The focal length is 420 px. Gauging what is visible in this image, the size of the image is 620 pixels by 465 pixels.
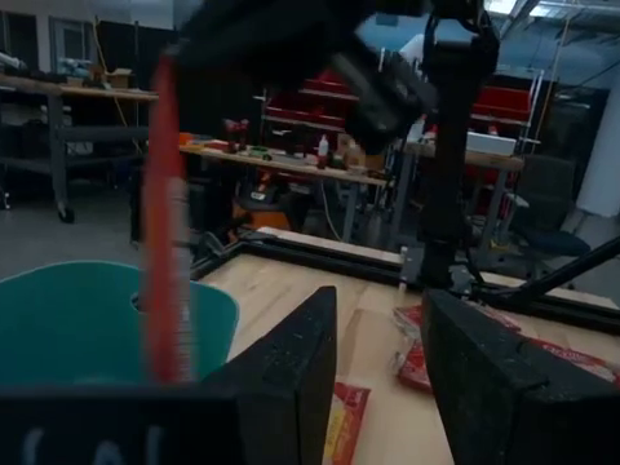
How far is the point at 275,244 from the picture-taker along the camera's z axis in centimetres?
84.3

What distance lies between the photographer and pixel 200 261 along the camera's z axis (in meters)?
0.72

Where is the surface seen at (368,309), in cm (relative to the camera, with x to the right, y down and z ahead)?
(9.2, 12.0, 64.5)

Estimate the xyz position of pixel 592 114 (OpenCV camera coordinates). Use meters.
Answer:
(3.088, -1.297, 4.297)

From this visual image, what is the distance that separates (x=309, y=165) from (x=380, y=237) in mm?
782

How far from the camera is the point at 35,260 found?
9.015 feet

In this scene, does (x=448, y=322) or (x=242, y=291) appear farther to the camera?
(x=242, y=291)

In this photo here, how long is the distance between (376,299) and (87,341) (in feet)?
1.38

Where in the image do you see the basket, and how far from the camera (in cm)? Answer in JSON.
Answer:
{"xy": [36, 328], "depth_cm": 37.6}

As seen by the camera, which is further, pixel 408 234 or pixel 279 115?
pixel 279 115

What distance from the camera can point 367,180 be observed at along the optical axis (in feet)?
9.83

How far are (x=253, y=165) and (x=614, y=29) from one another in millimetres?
4076

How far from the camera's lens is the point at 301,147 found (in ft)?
11.43

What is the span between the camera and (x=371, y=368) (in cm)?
49.4

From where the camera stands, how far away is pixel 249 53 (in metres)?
0.19

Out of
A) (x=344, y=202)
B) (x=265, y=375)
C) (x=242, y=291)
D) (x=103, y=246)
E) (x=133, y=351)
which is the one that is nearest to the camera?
(x=265, y=375)

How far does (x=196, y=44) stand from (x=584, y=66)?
5.31 metres

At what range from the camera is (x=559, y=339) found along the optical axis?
616mm
